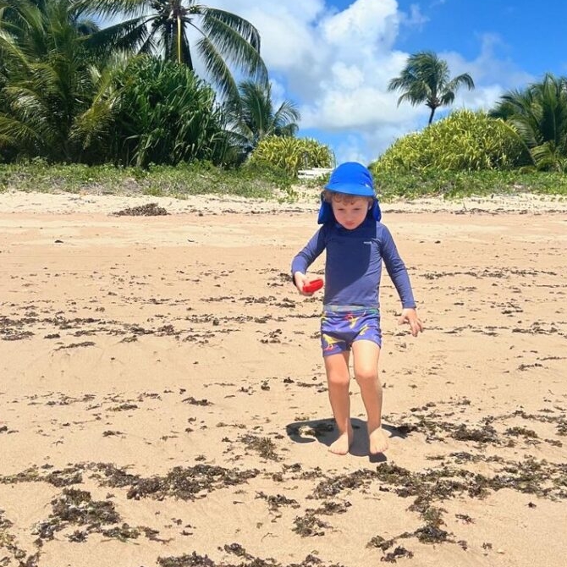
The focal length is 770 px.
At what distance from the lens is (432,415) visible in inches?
181

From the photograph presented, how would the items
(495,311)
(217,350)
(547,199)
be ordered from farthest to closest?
(547,199)
(495,311)
(217,350)

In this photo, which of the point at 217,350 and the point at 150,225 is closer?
the point at 217,350

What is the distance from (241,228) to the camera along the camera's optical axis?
42.5ft

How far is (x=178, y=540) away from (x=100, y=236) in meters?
9.30

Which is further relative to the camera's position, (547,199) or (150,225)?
(547,199)

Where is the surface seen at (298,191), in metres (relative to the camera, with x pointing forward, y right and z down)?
(19.54, 0.38, -2.30)

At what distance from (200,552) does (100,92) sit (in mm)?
19738

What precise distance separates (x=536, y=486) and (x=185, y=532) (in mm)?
1583

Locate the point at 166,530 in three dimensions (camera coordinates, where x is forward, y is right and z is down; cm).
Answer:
(307, -46, 97)

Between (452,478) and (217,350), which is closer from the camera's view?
(452,478)

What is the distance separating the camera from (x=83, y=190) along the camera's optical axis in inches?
678

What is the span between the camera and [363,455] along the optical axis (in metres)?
3.92

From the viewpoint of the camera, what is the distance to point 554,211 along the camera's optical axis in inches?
659

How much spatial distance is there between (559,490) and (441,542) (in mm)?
796

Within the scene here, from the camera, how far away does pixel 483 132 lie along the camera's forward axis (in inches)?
1124

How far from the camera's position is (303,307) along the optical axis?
7.78 meters

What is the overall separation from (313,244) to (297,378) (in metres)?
1.50

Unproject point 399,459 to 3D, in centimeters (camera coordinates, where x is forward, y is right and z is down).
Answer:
(383, 58, 88)

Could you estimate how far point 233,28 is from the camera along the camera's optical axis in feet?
86.6

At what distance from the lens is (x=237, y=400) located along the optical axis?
4890 mm

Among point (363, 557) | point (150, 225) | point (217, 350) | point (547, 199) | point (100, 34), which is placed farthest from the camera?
point (100, 34)

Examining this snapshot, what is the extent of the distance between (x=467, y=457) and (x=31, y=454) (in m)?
2.15
